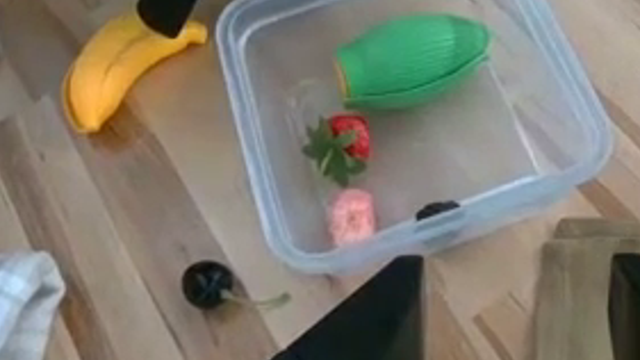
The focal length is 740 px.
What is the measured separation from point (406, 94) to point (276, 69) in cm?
9.8

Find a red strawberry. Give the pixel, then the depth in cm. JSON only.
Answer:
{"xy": [345, 140], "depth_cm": 39.9}

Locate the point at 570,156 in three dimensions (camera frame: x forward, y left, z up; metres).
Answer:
(0.400, -0.142, 0.013)

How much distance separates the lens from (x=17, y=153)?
0.48 meters

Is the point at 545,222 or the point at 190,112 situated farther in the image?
the point at 190,112

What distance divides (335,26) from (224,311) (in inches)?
7.49

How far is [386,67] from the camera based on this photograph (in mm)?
403

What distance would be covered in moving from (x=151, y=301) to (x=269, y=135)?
113 mm

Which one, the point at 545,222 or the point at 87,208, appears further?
the point at 87,208

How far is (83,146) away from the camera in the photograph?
471 mm

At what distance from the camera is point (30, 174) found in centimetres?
46.9

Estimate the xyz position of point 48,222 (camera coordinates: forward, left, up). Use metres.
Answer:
(0.451, 0.149, -0.023)

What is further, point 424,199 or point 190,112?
point 190,112

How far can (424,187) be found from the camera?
41.0 centimetres

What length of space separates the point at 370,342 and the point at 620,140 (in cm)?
36.4

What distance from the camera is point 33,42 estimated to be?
1.701 feet

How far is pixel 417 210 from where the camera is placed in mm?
405

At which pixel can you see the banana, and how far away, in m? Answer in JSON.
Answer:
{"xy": [124, 71], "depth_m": 0.471}

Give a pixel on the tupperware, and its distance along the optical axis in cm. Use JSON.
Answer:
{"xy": [406, 101], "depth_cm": 41.0}

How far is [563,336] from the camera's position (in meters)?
0.36
